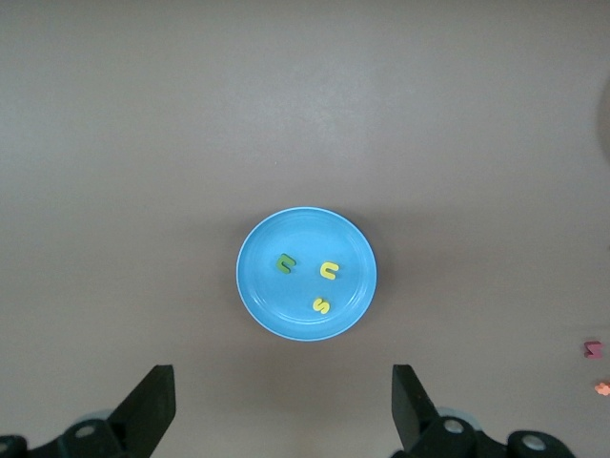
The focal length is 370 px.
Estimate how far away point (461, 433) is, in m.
0.100
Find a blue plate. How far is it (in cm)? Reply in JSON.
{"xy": [312, 236], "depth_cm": 52.8}
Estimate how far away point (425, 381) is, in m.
0.573
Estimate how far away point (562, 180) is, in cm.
50.4
